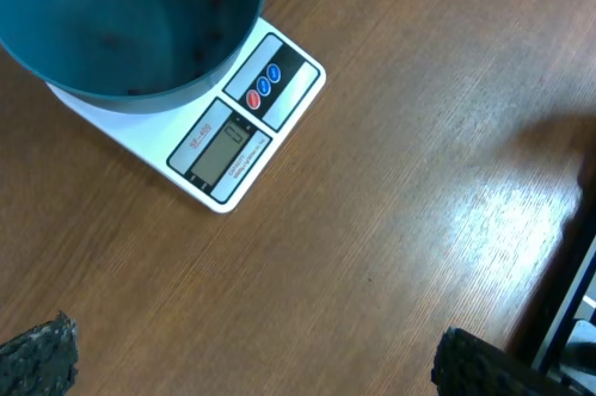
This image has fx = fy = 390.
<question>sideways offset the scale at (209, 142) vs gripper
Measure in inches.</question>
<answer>left: 1.6</answer>
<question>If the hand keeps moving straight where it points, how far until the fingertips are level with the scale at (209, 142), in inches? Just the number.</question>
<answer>8.8</answer>
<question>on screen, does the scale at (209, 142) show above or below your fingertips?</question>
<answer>above</answer>
